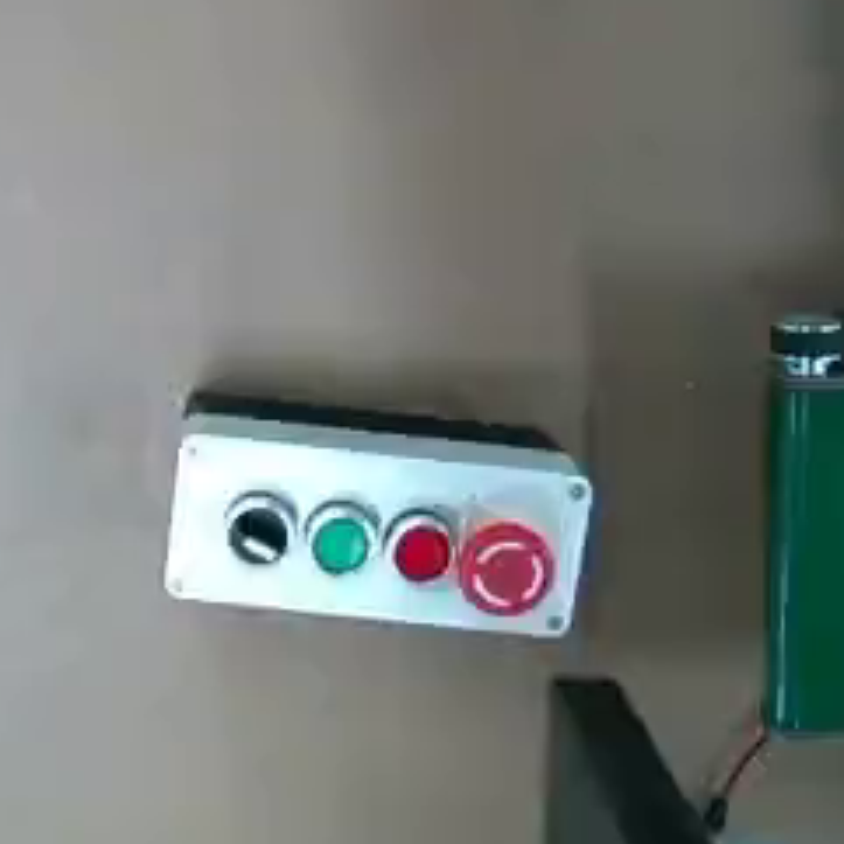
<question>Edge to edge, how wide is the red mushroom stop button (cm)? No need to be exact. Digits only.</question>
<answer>4</answer>
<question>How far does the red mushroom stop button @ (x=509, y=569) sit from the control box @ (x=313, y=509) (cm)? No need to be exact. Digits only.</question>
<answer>8</answer>
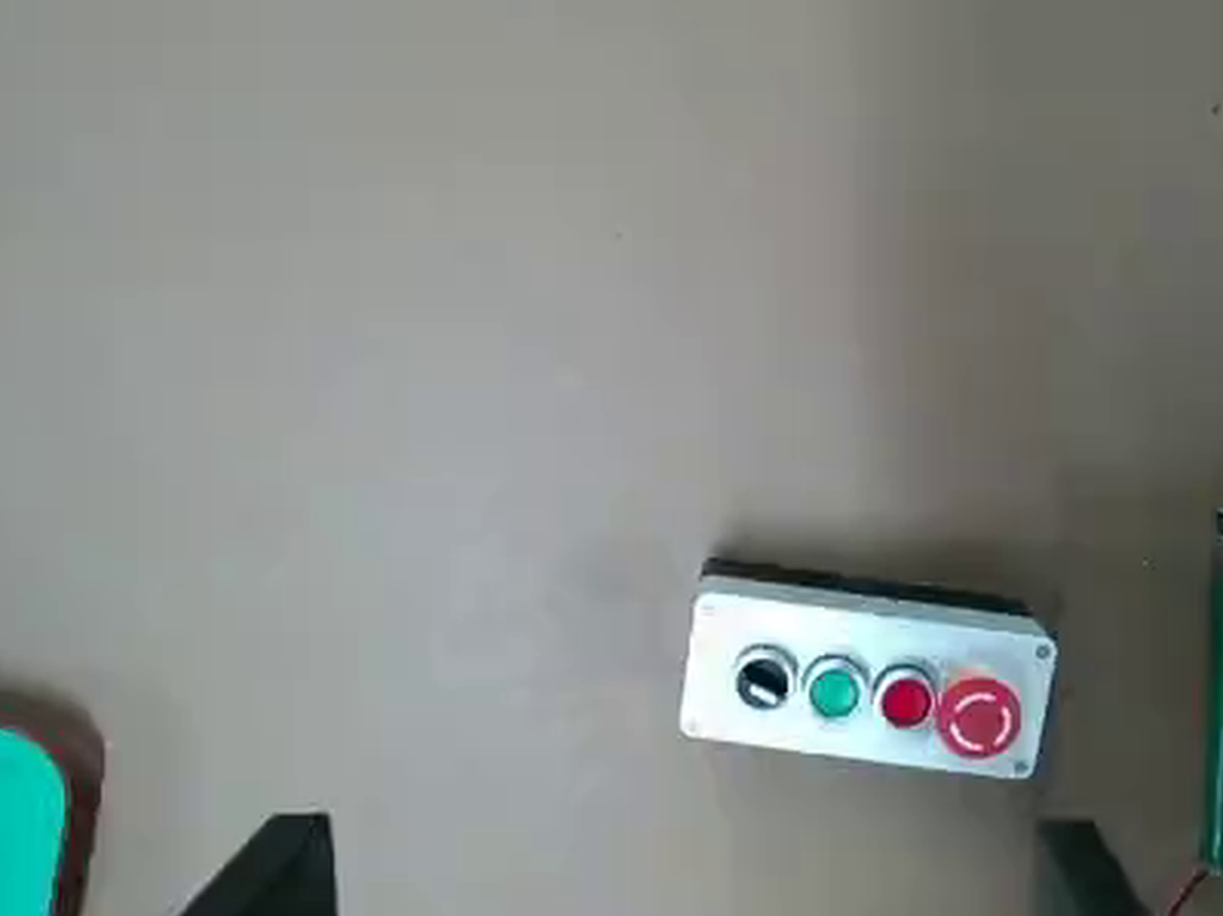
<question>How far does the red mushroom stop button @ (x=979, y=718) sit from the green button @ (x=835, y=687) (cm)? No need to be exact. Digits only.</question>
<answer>7</answer>
